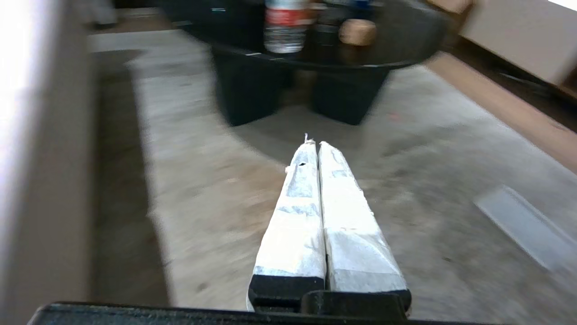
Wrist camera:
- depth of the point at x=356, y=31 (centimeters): 71.3
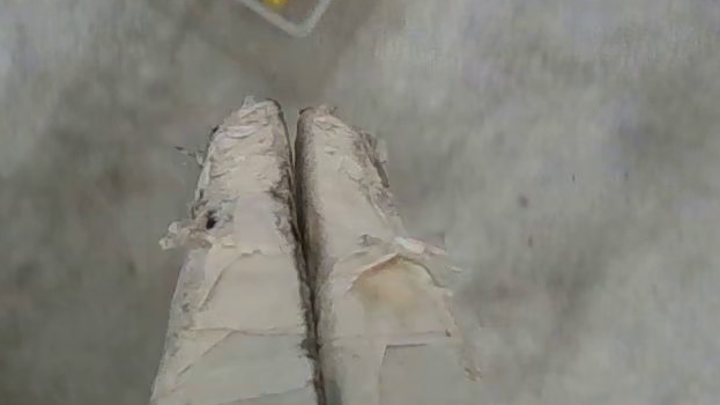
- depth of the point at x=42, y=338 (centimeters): 53.7
